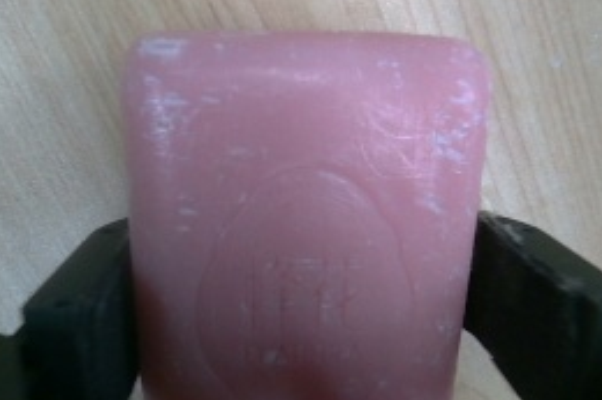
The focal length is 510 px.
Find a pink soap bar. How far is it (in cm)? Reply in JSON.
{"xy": [306, 135], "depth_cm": 6.3}
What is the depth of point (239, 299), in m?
0.069
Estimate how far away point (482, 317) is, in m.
0.079
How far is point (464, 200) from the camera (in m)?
0.066
